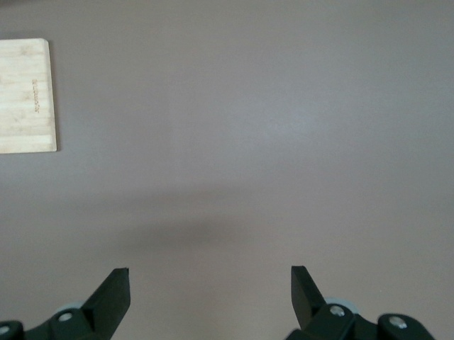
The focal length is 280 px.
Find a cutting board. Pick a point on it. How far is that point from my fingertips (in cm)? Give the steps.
Where the fingertips would meet: pixel (210, 270), depth ≈ 16.4 cm
Cutting board: pixel (27, 118), depth ≈ 59.1 cm
Forward = object depth - fingertip depth = 59.1 - 16.4 = 42.7 cm
Right of the fingertips ≈ -42.7 cm
Down from the fingertips ≈ -17.4 cm
Straight-line distance = √(forward² + right² + down²) = √(42.7² + (-42.7)² + (-17.4)²) = 62.8 cm
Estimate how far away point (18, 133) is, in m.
0.59
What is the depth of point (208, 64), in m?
0.58
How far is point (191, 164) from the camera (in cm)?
59.8
